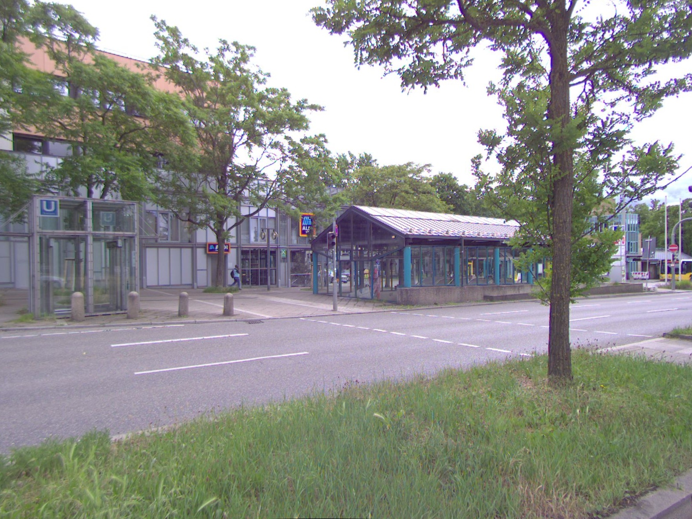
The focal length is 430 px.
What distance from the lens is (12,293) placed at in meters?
18.2

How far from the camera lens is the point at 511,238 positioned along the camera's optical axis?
4.97m

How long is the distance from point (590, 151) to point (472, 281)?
724 inches

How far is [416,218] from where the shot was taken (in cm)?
2213

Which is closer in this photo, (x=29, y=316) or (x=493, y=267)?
(x=29, y=316)

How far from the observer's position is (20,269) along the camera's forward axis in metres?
22.8

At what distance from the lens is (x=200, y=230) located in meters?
29.3

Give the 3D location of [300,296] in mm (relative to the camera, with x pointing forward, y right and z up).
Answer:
(21047, -2276, -1751)

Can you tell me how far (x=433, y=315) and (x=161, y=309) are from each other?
891 centimetres

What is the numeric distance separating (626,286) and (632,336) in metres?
25.6

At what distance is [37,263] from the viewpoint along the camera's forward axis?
13223mm

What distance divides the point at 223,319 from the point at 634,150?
11.2 metres

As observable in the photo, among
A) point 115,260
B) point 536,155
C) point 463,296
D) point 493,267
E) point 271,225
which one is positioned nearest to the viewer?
point 536,155

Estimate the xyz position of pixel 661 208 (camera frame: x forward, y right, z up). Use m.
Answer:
(77.77, 55.41, 8.59)

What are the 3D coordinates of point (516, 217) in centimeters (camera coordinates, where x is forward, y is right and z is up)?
(523, 204, 48)

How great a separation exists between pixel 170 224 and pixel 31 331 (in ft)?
62.7

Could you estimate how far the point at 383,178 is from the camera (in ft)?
102

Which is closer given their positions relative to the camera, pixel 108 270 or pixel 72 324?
pixel 72 324

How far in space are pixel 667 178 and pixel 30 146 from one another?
3529 cm

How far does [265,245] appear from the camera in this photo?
2763 cm

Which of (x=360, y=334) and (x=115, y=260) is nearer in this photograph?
(x=360, y=334)

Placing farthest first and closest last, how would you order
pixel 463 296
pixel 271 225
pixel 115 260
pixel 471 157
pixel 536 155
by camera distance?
1. pixel 271 225
2. pixel 463 296
3. pixel 115 260
4. pixel 471 157
5. pixel 536 155

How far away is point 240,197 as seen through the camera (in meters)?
26.3
